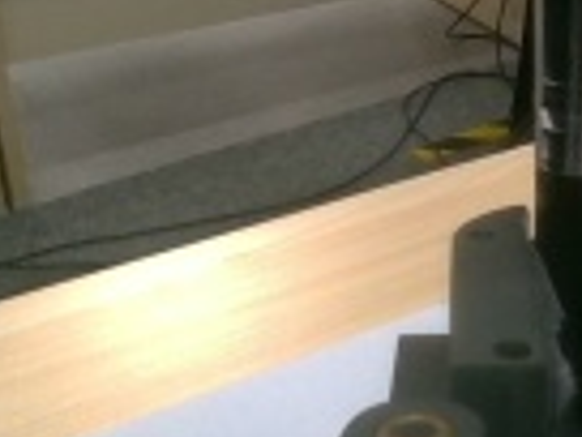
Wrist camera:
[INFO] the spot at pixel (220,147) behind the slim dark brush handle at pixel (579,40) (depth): 1.70 m
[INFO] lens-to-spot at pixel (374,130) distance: 1.86 m
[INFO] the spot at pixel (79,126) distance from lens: 1.75 m
